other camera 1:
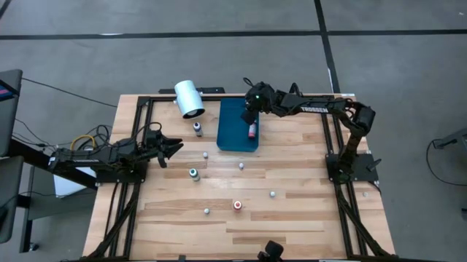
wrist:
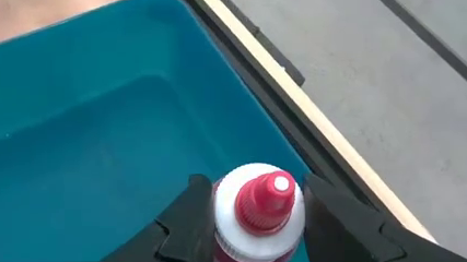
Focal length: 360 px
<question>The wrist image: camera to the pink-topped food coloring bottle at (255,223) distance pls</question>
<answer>3.6 inches.</answer>
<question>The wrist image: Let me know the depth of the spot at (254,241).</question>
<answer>3.8 inches.</answer>
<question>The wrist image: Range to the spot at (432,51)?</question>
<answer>62.3 inches.</answer>
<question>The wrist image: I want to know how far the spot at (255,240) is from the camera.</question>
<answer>3.8 inches.</answer>
